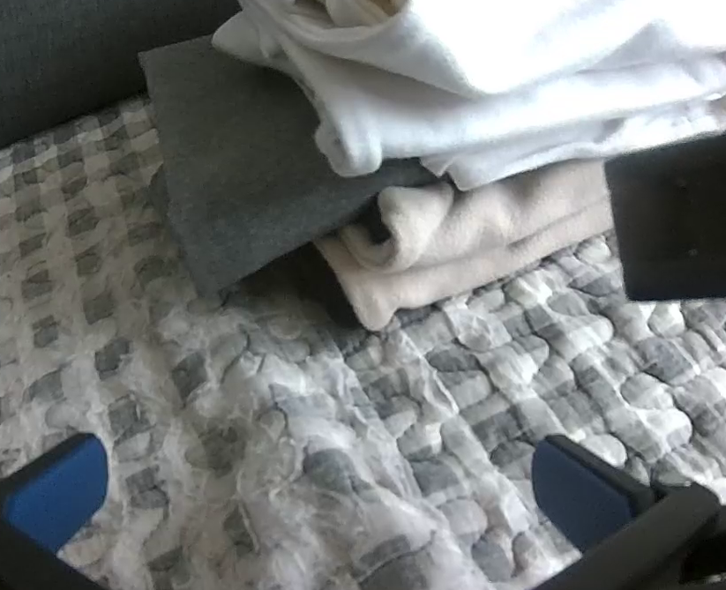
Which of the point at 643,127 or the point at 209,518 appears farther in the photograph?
the point at 643,127

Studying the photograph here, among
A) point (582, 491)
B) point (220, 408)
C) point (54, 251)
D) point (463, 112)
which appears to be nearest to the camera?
point (582, 491)

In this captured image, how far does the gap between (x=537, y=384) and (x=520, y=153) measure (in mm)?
77

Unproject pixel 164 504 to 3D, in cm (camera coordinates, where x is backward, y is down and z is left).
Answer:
(-20.1, 6.9, 6.4)

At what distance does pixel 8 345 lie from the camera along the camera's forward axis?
0.874 ft

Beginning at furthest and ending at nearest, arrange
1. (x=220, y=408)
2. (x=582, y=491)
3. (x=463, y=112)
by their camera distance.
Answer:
(x=220, y=408)
(x=463, y=112)
(x=582, y=491)

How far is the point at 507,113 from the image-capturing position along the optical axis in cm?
19.3

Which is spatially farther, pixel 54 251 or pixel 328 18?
pixel 54 251

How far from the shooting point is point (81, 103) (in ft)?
1.250

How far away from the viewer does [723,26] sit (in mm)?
196

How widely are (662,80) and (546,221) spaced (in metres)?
0.068

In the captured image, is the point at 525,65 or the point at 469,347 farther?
the point at 469,347

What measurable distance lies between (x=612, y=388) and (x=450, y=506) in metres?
0.067

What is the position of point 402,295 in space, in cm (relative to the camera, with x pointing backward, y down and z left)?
(-23.1, 0.0, -1.4)

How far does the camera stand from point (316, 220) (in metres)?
0.221

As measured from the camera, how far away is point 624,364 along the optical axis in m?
0.212

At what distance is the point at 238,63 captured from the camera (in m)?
0.269

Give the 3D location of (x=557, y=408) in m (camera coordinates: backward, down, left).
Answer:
(-0.206, 0.037, -0.063)

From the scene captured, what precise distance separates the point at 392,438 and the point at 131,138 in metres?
0.250

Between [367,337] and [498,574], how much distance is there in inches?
3.95

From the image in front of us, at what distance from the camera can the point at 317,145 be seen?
0.202 m

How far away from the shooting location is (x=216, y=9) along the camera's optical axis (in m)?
0.365

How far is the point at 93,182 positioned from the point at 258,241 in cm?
16.8
